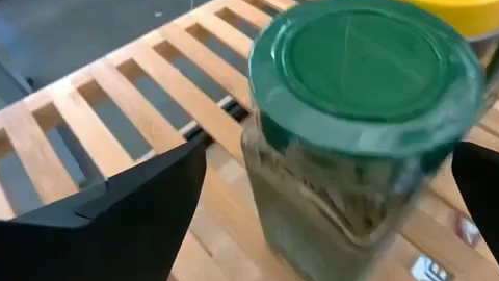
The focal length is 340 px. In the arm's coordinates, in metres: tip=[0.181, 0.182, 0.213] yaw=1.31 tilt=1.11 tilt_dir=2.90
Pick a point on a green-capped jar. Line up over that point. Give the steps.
Green-capped jar: pixel (359, 118)
Where the gripper would land: (321, 158)
Error right in the image ≈ 0.004 m
Error up in the image ≈ -0.026 m (measured parallel to the ground, though from here the point appears above the landing spot)
Image right, in the arm's axes = (cos(yaw), sin(yaw)) = (cos(1.31), sin(1.31)) = (0.258, 0.966)
Image up, in the arm's axes = (-sin(yaw), cos(yaw)) = (-0.966, 0.258)
Move = error right * image right + error up * image up = 0.004 * (0.258, 0.966) + (-0.026) * (-0.966, 0.258) = (0.026, -0.003) m
Target = tip + move = (0.181, 0.182) + (0.026, -0.003) = (0.207, 0.179) m
Length of the move = sqrt(0.026^2 + (-0.003)^2) = 0.026 m
Lined up to begin with (within 0.02 m)? 0.026 >= 0.02, so no
